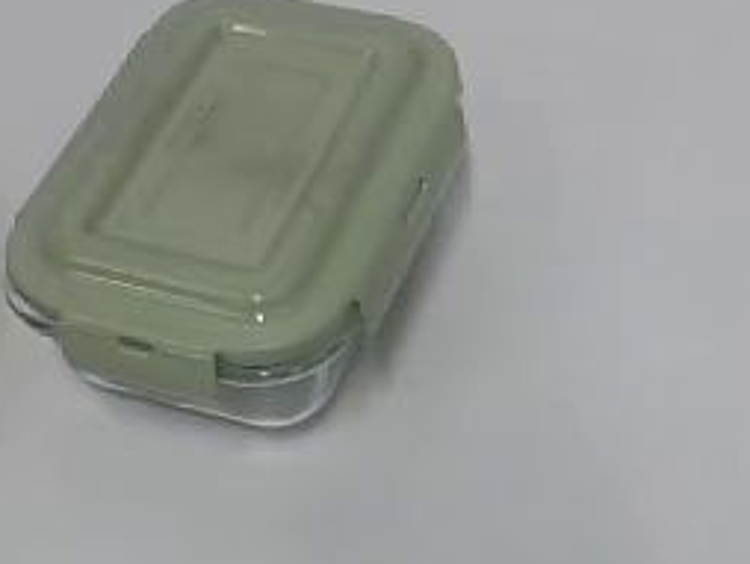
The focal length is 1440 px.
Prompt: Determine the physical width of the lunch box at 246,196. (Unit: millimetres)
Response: approximately 109 mm

